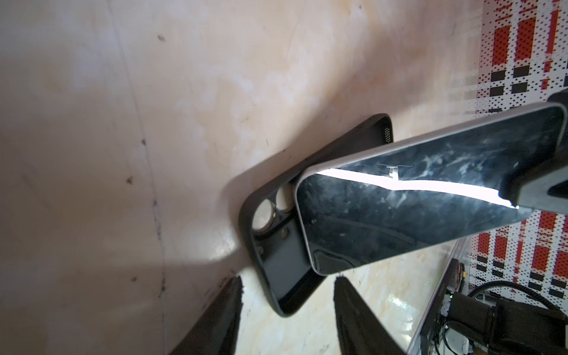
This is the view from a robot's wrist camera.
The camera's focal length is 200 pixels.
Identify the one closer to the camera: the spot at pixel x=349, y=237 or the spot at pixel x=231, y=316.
spot at pixel x=231, y=316
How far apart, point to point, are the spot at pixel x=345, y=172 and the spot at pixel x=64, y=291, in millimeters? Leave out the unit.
112
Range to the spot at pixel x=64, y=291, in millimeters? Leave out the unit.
61
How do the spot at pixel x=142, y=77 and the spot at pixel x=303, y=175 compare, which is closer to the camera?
spot at pixel x=142, y=77
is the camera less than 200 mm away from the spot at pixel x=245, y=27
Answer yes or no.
yes
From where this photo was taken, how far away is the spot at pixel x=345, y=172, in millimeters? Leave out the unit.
102
